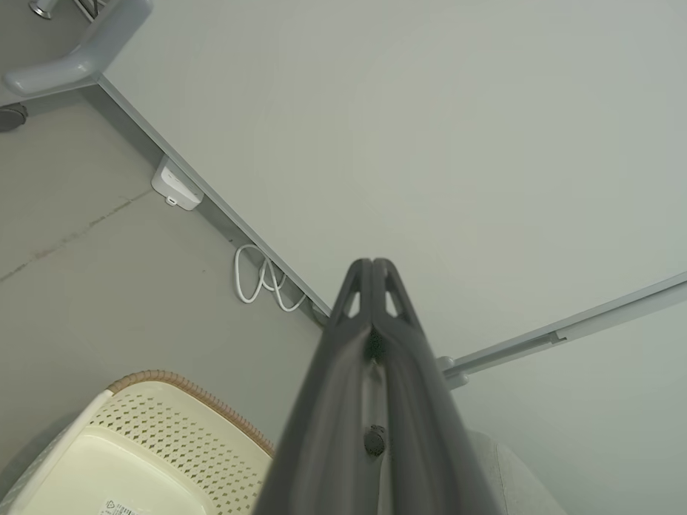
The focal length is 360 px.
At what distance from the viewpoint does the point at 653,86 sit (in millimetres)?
496

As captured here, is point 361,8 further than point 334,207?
No

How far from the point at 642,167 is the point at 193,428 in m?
0.808

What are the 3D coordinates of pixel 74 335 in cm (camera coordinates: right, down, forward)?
(-36.2, 10.5, 51.8)

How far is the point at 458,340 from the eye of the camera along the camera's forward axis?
2.843 feet

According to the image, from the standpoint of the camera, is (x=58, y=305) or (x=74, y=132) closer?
(x=58, y=305)

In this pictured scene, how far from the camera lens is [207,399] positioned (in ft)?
1.480

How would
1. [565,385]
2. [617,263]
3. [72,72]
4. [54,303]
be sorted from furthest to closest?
[565,385], [617,263], [72,72], [54,303]

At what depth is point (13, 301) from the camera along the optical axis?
48.0 cm

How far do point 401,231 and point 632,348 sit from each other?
638mm

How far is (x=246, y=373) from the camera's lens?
708 mm

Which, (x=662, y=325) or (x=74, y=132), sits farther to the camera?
(x=662, y=325)

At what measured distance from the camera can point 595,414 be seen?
0.937m

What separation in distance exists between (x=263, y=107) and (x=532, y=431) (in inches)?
43.81

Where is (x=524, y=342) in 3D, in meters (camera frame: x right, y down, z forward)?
(0.440, 0.206, 0.840)

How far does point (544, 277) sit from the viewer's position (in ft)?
2.388

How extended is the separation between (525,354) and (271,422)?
0.610m

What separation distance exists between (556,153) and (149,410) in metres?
0.716

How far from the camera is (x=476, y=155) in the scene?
2.004ft

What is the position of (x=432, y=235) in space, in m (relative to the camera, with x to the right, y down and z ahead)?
(0.181, -0.045, 0.715)

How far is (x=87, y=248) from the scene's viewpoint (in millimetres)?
582

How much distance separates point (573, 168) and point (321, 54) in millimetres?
473

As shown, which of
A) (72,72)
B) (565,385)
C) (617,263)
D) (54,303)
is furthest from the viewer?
(565,385)
